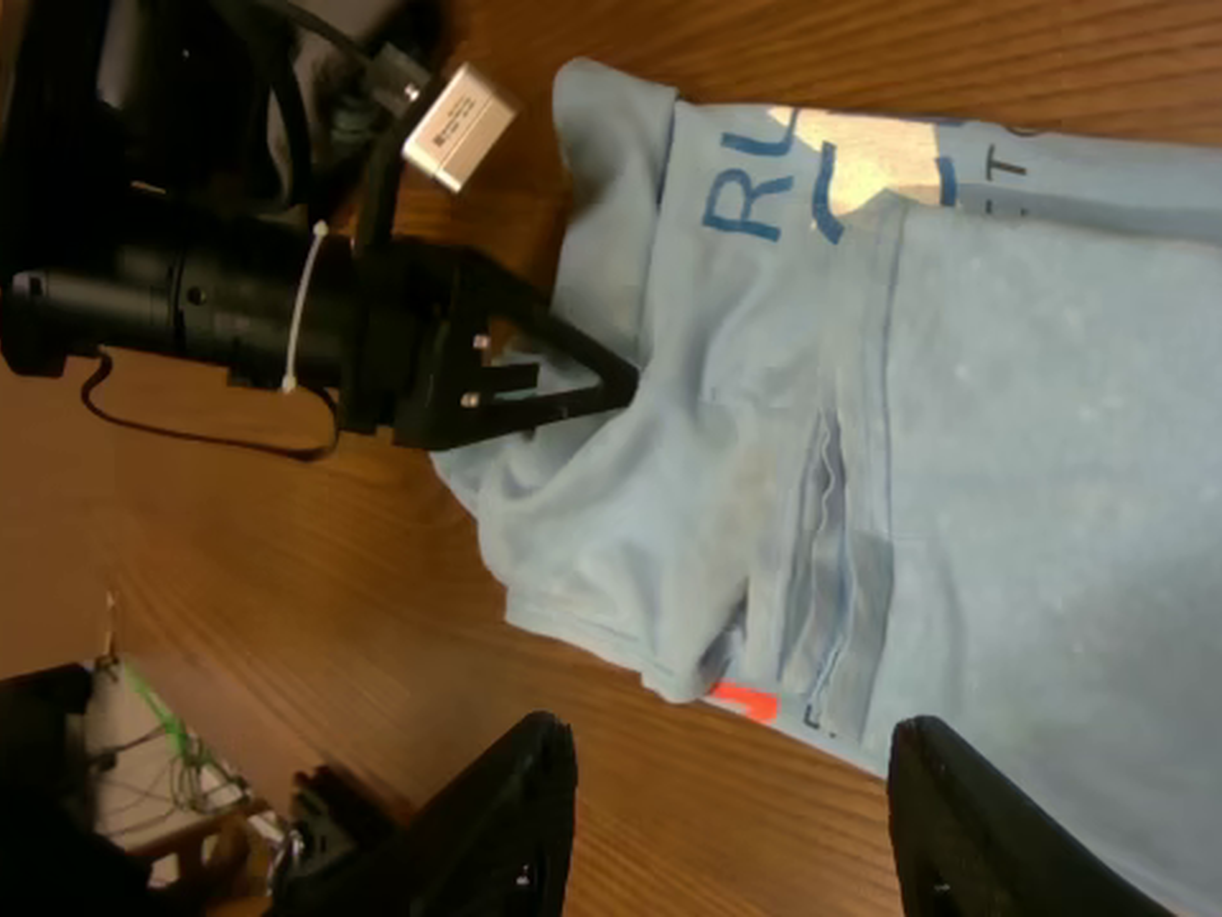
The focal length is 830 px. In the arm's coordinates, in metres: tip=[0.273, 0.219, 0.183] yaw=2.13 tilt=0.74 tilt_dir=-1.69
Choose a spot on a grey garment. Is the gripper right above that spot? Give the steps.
Grey garment: pixel (1067, 469)
Where the gripper would land: (1098, 576)
Offset right in the image ≈ -0.010 m
Offset up in the image ≈ 0.032 m
Image right, in the arm's axes = (cos(yaw), sin(yaw)) = (cos(2.13), sin(2.13)) = (-0.531, 0.848)
Image up, in the arm's axes = (-sin(yaw), cos(yaw)) = (-0.848, -0.531)
Move = offset right * image right + offset up * image up = -0.010 * (-0.531, 0.848) + 0.032 * (-0.848, -0.531) = (-0.022, -0.025) m
Goal = tip + move = (0.273, 0.219) + (-0.022, -0.025) = (0.251, 0.194) m
Length of the move = sqrt((-0.022)^2 + (-0.025)^2) = 0.033 m
Lined up (within 0.02 m)? 0.033 >= 0.02, so no
